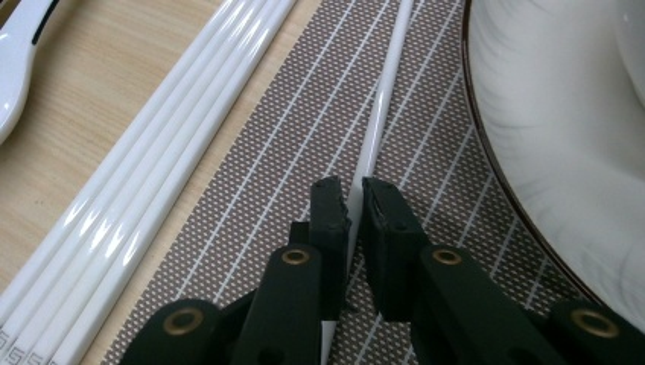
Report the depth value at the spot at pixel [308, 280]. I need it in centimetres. Approximately 6.2cm.
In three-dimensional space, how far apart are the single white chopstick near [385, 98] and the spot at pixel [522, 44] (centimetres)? 4.8cm or so.
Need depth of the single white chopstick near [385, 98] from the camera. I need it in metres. Close to 0.122m.
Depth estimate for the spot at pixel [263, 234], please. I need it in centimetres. Maybe 11.6cm.
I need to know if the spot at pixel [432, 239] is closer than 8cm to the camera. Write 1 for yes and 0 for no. 0
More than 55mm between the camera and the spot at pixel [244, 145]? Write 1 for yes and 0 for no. 1
